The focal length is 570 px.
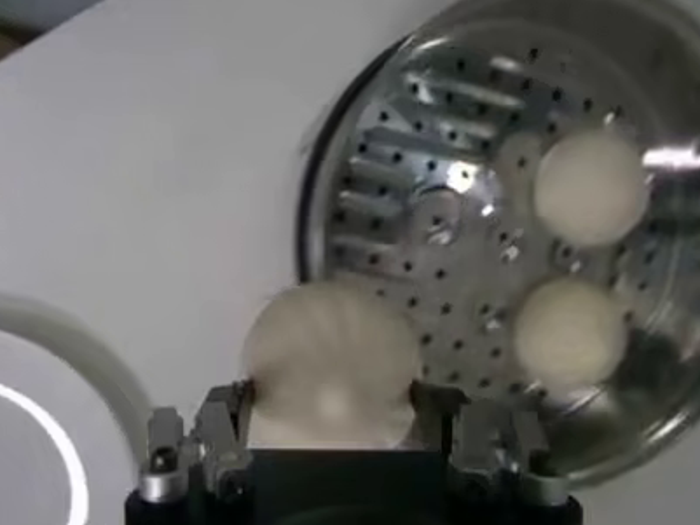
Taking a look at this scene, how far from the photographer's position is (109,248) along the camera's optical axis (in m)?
0.473

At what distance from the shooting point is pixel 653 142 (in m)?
0.431

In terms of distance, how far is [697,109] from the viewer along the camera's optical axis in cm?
39.2

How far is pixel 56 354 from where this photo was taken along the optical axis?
468 millimetres

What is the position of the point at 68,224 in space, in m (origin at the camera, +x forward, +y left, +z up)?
(0.462, 0.236, 0.032)

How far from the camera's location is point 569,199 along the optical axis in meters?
0.385

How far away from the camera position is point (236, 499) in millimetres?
144

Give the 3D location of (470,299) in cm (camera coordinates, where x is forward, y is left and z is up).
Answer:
(40.9, -8.3, -2.6)

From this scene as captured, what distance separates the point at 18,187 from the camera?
0.448 m

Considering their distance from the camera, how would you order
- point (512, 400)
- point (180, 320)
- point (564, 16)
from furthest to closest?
point (180, 320) > point (512, 400) > point (564, 16)

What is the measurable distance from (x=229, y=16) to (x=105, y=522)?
45.0 centimetres

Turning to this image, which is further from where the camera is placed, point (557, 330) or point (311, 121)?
point (311, 121)

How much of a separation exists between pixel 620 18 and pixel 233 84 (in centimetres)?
29.7

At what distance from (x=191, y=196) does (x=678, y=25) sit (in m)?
0.368

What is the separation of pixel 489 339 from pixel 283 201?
0.707 feet

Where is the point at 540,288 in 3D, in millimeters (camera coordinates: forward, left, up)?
(418, -134, -19)

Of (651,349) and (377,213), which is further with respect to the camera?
(651,349)

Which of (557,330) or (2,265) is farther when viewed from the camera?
(2,265)

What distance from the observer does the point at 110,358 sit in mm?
482

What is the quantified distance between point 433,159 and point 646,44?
149mm

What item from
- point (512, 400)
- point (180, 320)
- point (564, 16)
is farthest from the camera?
point (180, 320)

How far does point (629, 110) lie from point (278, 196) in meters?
0.283

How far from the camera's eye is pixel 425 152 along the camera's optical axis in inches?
15.20
